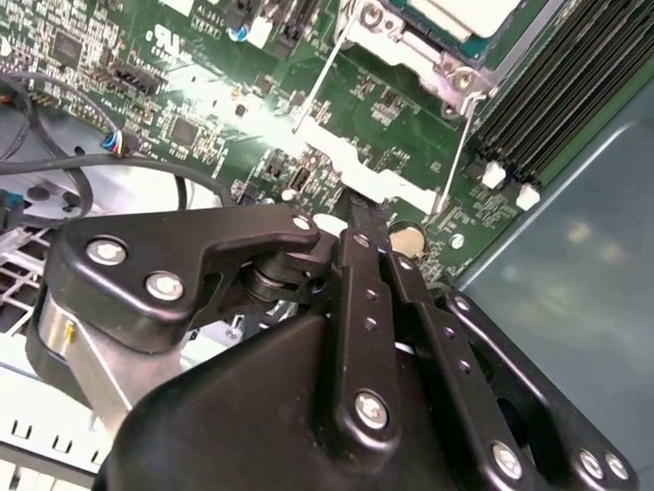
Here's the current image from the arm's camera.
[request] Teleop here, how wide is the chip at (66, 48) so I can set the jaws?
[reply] It measures about 0.5 in.
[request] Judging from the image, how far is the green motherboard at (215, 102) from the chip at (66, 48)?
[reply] It's about 2.6 in.
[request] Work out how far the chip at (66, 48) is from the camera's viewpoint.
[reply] The chip at (66, 48) sits about 6.9 in away.
